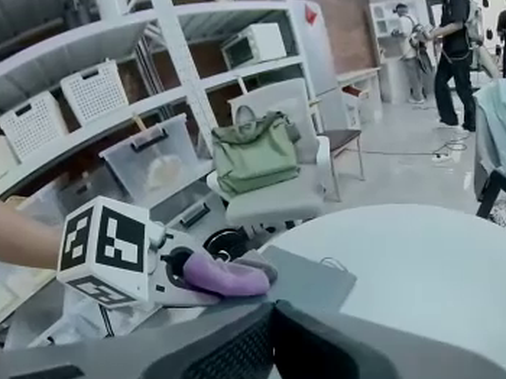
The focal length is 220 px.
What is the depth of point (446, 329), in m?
0.174
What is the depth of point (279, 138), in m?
1.120
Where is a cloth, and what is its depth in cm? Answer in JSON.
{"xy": [223, 278], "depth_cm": 25.1}
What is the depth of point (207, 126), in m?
1.144
